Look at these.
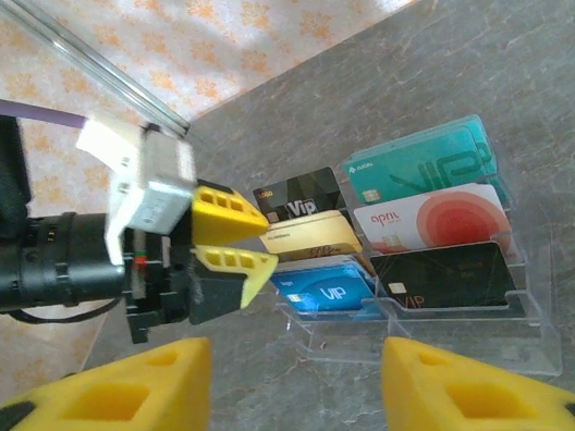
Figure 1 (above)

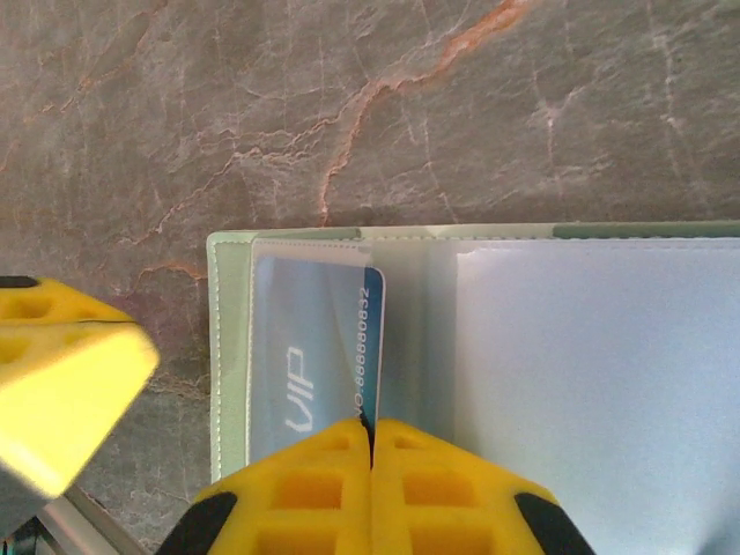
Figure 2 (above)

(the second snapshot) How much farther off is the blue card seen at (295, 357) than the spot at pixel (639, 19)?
0.036 m

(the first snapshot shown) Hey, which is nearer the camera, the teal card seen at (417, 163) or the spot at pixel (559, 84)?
The teal card seen at (417, 163)

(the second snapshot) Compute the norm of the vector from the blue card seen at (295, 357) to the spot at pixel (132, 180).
0.118 m

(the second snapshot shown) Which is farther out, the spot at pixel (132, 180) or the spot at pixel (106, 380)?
The spot at pixel (132, 180)

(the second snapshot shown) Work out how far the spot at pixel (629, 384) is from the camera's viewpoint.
0.078 m

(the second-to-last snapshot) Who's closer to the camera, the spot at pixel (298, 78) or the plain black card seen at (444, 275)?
The plain black card seen at (444, 275)

